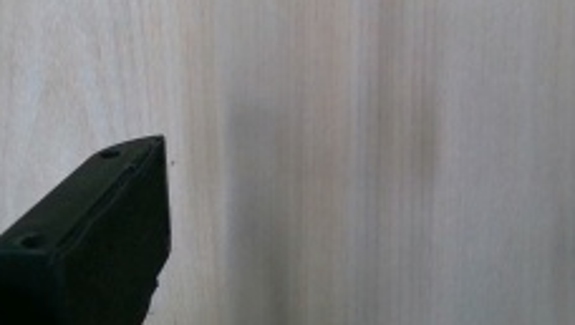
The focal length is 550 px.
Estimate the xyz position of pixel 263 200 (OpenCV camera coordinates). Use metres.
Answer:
(-0.006, 0.010, 0.142)

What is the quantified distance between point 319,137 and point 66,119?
62mm

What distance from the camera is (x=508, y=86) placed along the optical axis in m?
0.139

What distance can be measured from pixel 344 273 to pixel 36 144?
0.084 m

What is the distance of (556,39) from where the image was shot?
13.8cm

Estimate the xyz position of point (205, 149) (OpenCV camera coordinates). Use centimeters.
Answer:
(-2.0, -0.3, 13.9)

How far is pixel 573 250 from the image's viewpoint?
0.148m

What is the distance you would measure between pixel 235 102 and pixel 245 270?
0.044 meters

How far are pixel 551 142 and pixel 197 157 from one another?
3.67 inches

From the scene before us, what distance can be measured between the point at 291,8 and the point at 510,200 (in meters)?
0.077

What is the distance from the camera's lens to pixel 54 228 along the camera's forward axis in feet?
0.226

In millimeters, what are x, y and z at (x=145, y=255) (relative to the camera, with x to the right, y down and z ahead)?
(-22, 14, 87)

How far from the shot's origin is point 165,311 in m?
0.147

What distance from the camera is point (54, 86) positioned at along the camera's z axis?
13.5 centimetres

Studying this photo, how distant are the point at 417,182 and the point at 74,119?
0.088 m

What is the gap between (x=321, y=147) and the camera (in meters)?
0.140

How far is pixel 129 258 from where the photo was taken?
3.23 inches

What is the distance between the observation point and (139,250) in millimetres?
85
